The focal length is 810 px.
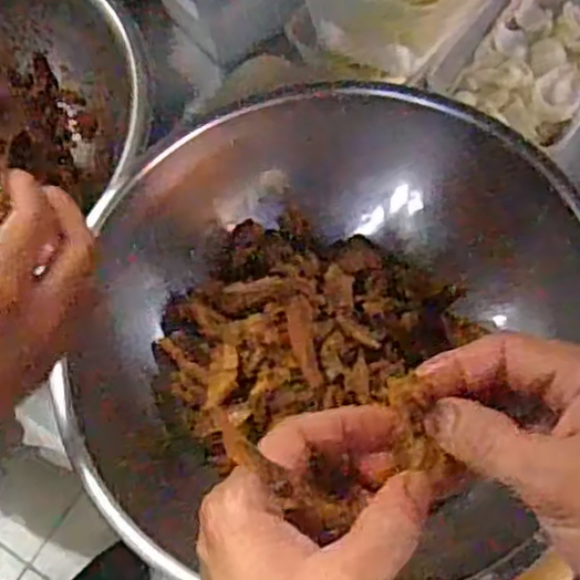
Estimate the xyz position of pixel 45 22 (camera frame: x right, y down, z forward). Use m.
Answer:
(-0.198, -0.217, 0.647)

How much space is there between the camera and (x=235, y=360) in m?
0.498

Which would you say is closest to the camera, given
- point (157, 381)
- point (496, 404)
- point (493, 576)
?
point (496, 404)

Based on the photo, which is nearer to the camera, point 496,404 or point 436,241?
point 496,404

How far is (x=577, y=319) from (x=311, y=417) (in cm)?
23.9

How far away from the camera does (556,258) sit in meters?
0.512

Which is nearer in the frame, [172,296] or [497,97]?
[172,296]

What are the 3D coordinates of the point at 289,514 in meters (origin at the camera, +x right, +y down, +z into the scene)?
(0.000, 0.090, 0.332)

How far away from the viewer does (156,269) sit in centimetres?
54.4

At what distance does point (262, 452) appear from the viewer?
12.90 inches

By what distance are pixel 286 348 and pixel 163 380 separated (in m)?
0.089

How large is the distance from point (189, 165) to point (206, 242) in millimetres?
54

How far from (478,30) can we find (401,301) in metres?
0.262

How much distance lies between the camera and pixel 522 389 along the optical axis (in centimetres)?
33.0

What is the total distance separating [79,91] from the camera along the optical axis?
0.665 metres

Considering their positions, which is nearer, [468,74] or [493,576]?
[493,576]

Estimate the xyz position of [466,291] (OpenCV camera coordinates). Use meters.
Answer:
(0.119, 0.001, 0.546)

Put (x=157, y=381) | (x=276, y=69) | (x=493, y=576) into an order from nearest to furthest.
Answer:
1. (x=493, y=576)
2. (x=157, y=381)
3. (x=276, y=69)

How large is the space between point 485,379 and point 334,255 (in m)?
0.229

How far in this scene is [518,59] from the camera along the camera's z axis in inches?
26.05

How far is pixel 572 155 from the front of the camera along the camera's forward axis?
0.605 metres

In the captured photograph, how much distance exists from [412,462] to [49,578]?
1222 millimetres

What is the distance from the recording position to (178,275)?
0.549 meters
